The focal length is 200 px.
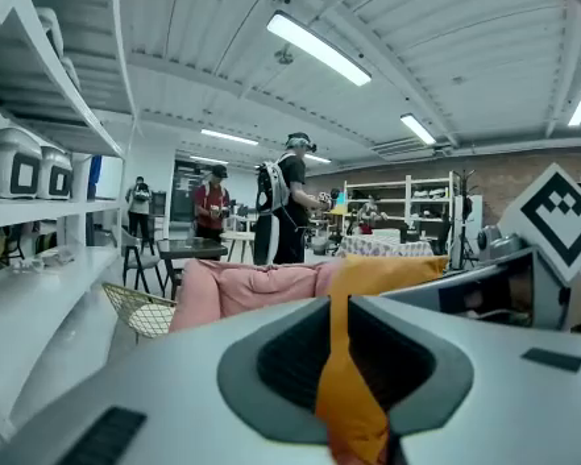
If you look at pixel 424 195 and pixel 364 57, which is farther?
pixel 424 195

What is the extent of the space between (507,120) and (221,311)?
458.7 centimetres

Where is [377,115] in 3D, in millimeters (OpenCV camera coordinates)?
(1483, -2076, 2881)

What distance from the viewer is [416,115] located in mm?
2564

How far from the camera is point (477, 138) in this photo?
8.864 feet

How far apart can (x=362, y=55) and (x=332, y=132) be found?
197.8 centimetres

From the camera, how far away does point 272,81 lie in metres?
2.376

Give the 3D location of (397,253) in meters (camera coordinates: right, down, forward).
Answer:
(0.940, 0.216, 1.621)

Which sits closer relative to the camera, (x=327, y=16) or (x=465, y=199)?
(x=327, y=16)

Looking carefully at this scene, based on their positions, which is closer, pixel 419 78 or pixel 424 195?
pixel 419 78

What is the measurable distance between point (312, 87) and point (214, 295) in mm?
2934

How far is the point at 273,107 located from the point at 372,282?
10.491 ft

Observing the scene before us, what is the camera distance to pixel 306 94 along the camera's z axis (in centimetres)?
261.5

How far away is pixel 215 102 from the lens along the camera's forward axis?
3.099 meters

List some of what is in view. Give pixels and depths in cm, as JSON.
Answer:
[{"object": "large cushion", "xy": [384, 273], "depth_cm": 50.0}]

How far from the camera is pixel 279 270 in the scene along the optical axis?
2.640ft

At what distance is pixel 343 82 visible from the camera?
216.1 cm

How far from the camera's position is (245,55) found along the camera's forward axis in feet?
6.178
